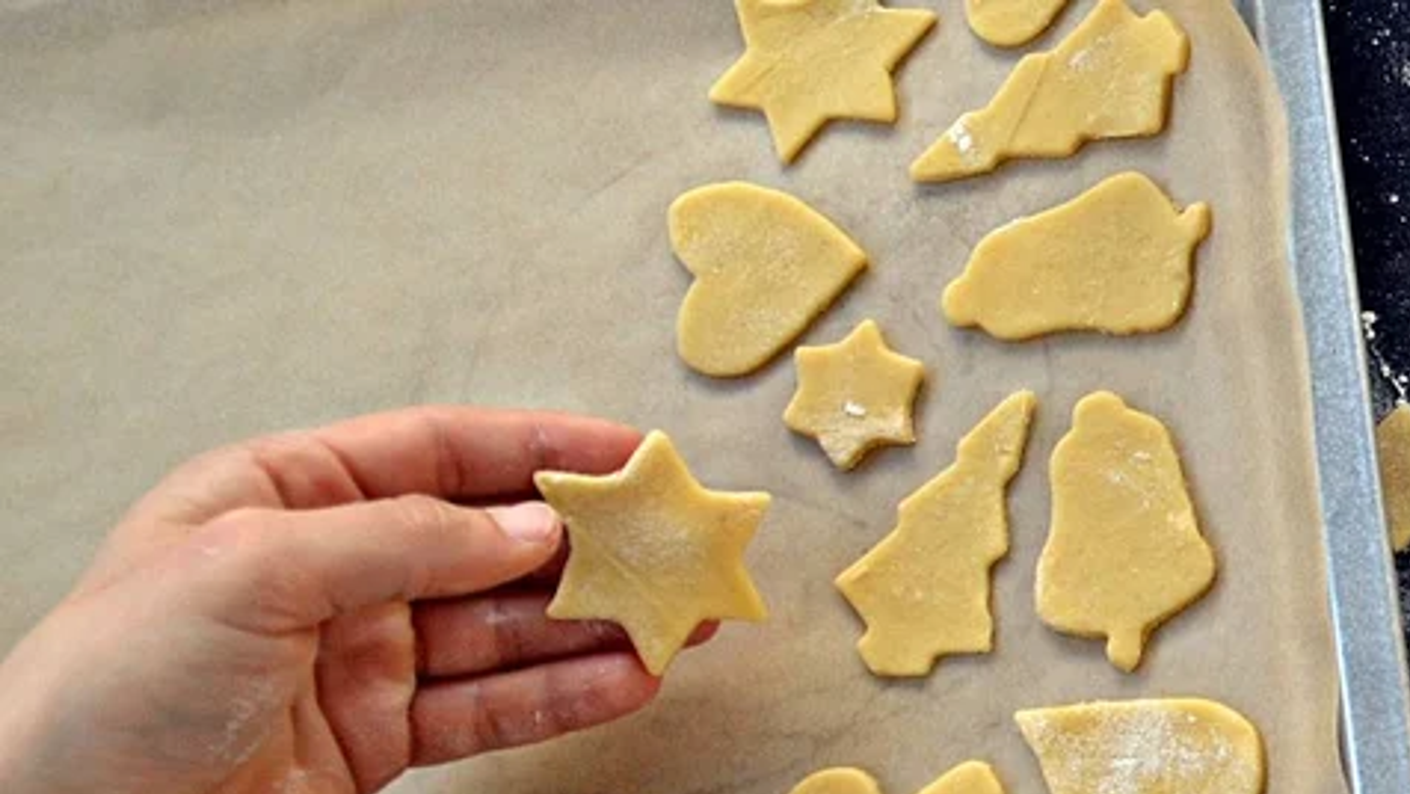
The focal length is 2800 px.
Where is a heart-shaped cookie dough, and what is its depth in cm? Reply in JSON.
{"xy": [753, 274], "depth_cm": 64.1}
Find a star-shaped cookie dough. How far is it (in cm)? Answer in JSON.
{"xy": [656, 549], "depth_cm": 59.8}
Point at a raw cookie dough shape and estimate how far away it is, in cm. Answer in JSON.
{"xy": [943, 555], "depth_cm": 62.1}
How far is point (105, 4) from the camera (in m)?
0.664
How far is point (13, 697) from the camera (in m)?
0.577
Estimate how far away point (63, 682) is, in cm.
57.1
